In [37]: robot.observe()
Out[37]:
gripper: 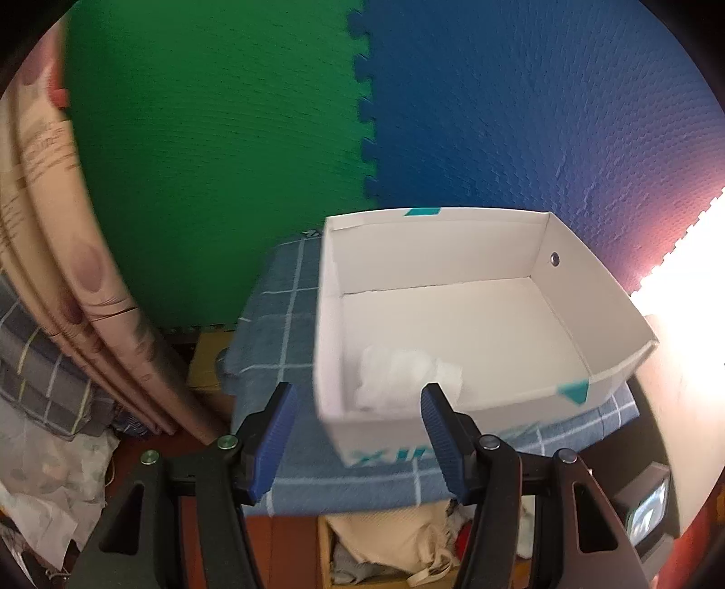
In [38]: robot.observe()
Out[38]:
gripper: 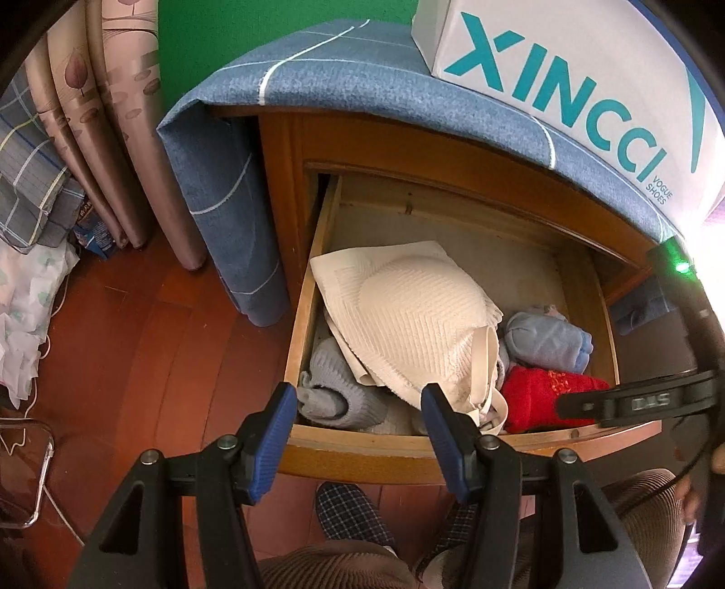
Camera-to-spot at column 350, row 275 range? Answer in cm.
22.5 cm, roughly.
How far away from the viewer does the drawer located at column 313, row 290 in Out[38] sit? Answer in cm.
Roughly 21.9 cm from the viewpoint.
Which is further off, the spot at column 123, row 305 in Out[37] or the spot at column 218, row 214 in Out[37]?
The spot at column 218, row 214 in Out[37] sits farther back.
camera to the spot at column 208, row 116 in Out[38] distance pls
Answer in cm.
The camera is 11.0 cm from the spot at column 208, row 116 in Out[38].
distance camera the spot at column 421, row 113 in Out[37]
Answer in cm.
About 34.8 cm.
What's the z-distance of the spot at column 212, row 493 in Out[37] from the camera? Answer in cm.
Depth: 5.3 cm.
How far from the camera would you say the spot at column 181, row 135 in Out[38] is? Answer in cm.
About 9.5 cm from the camera.
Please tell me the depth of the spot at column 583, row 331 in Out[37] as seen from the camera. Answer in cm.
It's roughly 25.8 cm from the lens.
